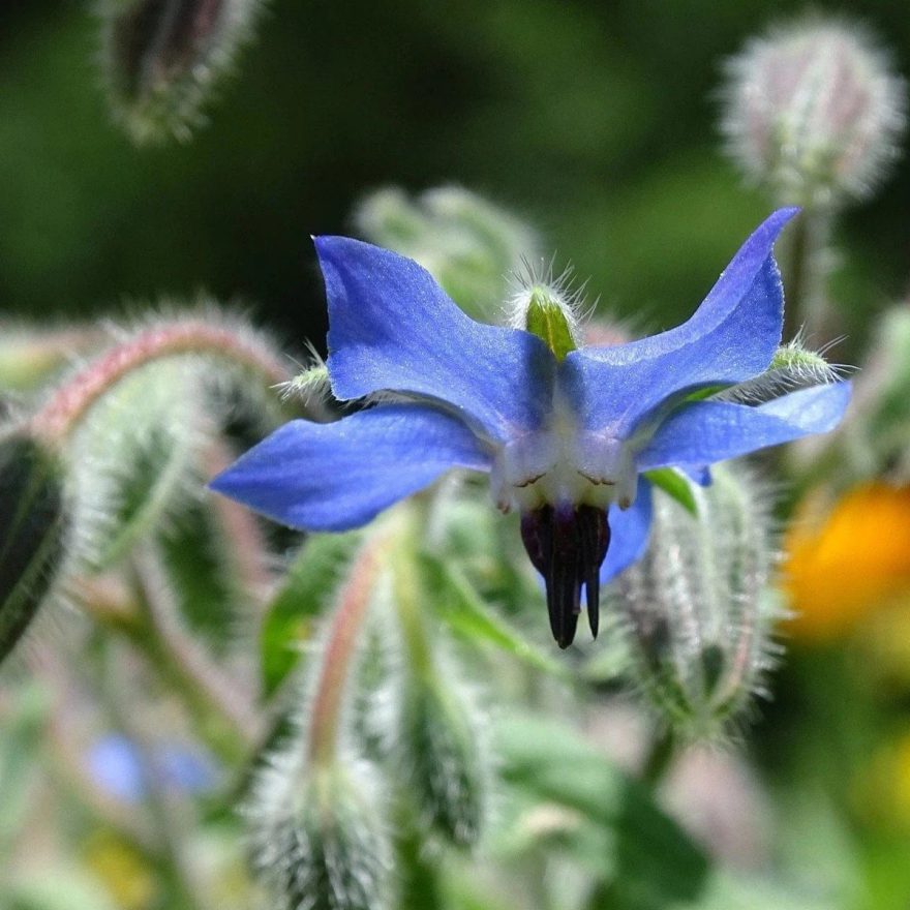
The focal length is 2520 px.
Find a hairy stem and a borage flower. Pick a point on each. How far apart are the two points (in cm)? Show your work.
Hairy stem: pixel (143, 356), depth ≈ 11.4 cm
Borage flower: pixel (531, 410), depth ≈ 10.2 cm
Gap across the image ≈ 1.8 cm
Depth gap = 11.4 - 10.2 = 1.2 cm
Straight-line distance = √(gap across the image² + depth gap²) = √(1.8² + 1.2²) = 2.2 cm
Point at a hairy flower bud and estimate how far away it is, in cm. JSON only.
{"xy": [703, 603], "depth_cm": 10.9}
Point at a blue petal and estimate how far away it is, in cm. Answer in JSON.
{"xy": [349, 466], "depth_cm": 9.7}
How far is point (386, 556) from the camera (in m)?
0.119
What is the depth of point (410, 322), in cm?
9.5
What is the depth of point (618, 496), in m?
0.103
